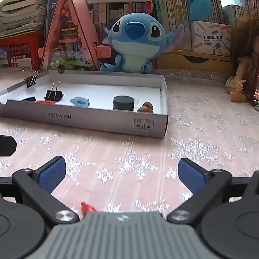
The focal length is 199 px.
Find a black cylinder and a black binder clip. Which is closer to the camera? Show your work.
Black cylinder: pixel (124, 103), depth ≈ 30.6 cm
Black binder clip: pixel (54, 95), depth ≈ 37.8 cm
Compare the depths: 30.6 < 37.8
Closer to the camera: black cylinder
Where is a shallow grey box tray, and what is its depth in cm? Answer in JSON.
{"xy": [83, 118], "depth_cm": 27.6}
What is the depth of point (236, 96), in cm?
41.5
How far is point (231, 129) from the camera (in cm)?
29.5
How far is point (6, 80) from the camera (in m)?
0.523
